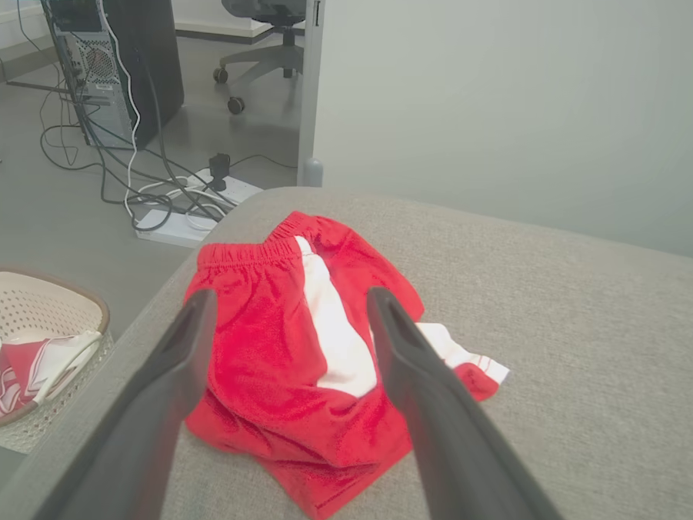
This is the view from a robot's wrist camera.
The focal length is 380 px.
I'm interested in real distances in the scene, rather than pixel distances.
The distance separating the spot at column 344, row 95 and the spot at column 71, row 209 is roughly 842 mm.
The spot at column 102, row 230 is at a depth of 937 mm.
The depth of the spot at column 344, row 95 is 655 mm.
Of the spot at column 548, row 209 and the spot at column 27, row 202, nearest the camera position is the spot at column 548, row 209.
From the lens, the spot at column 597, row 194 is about 678 mm away.
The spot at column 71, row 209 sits 980 mm from the camera.
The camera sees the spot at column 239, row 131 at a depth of 1393 mm.
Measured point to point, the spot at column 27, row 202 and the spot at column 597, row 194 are 1327 mm apart.
